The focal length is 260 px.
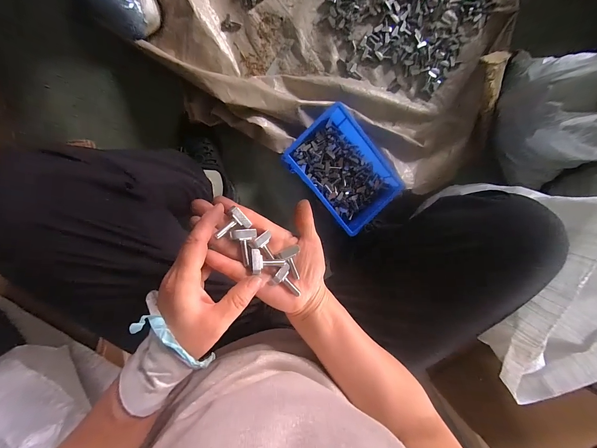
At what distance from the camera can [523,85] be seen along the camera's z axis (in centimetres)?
57.3

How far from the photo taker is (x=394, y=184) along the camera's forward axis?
616 millimetres

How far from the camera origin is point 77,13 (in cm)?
51.6

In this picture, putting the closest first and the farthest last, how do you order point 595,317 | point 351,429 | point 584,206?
point 351,429, point 584,206, point 595,317

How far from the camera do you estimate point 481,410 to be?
0.565 m

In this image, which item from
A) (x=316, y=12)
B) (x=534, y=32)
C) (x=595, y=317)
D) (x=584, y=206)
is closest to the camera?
(x=584, y=206)

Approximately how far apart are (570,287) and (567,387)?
19.8cm

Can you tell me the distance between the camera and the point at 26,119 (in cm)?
61.8

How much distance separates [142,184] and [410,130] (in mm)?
608

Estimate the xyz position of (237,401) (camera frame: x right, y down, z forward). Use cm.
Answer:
(-5.1, 14.8, 21.7)

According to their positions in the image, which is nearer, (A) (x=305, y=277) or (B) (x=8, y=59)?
(A) (x=305, y=277)

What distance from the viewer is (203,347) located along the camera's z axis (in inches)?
8.43

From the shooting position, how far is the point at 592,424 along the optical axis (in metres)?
0.498

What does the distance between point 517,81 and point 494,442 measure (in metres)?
0.783

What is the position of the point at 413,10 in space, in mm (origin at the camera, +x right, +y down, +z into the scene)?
(278, -514, 631)

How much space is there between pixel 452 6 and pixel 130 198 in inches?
32.79

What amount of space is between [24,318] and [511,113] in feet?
3.340

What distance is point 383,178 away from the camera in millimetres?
626

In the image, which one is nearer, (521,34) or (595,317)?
(595,317)

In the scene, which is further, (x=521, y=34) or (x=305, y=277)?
(x=521, y=34)

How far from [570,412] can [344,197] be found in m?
0.620

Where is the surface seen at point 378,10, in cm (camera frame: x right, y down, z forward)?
(19.1, -51.0, 62.4)

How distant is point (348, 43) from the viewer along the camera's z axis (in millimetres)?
631
